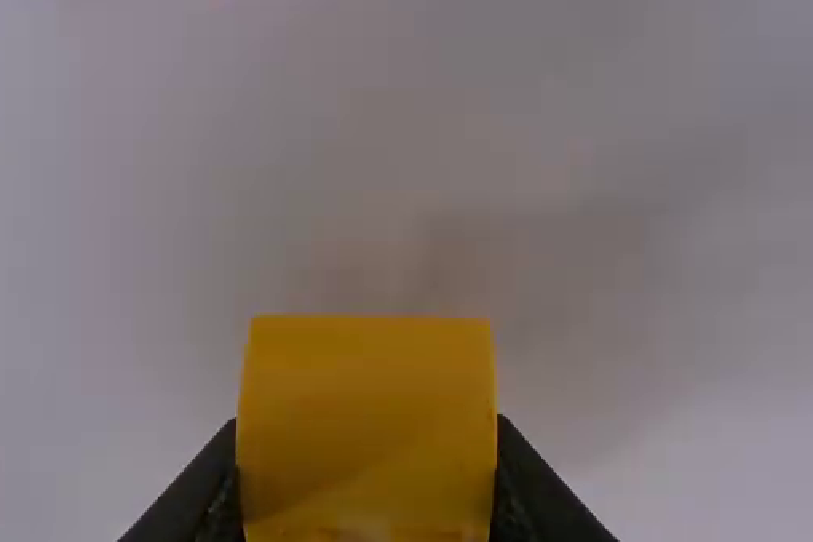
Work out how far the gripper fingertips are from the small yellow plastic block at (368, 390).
It measures 2.3 cm.
